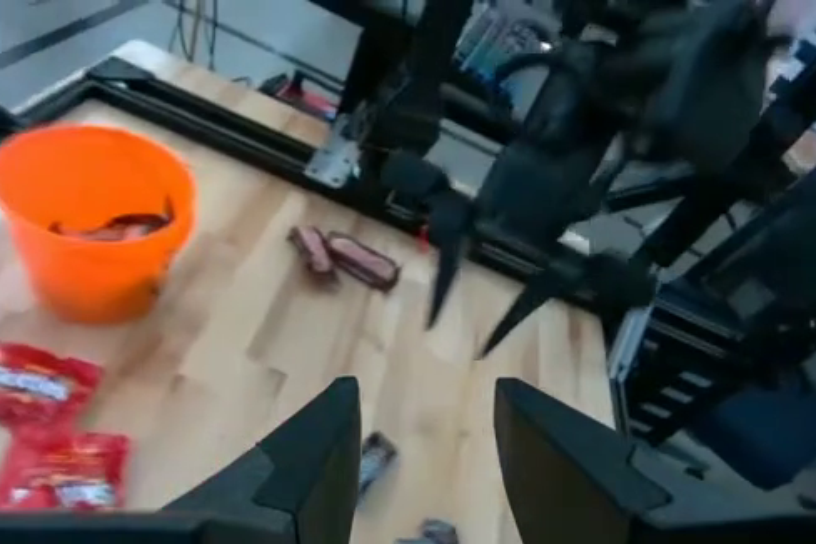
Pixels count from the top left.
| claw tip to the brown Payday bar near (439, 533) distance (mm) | 373 |
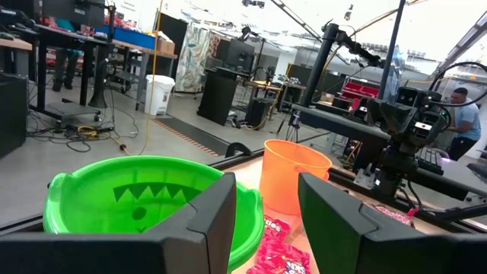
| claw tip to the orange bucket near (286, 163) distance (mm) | 351 |
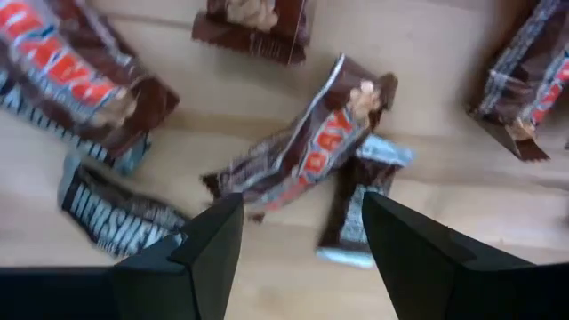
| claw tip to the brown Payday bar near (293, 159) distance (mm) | 19 |
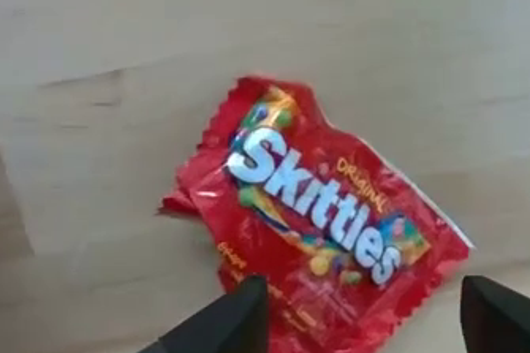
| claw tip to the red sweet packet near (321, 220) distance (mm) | 27 |
